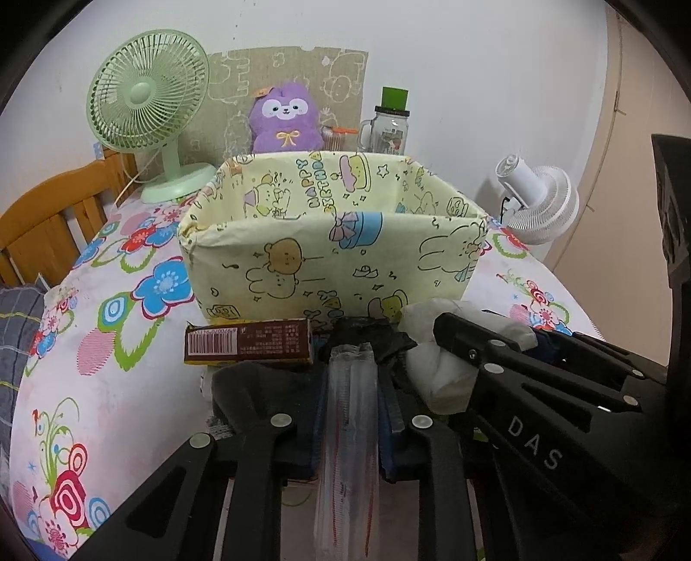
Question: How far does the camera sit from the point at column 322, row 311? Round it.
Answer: ~18 cm.

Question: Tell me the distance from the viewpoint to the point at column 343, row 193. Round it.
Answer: ~26 cm.

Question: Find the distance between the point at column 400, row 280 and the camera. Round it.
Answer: ~17 cm.

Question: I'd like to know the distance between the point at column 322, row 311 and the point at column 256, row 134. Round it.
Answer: ~45 cm.

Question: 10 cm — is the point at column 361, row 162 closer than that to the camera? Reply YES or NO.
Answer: NO.

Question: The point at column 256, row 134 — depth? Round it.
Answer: ~43 cm.

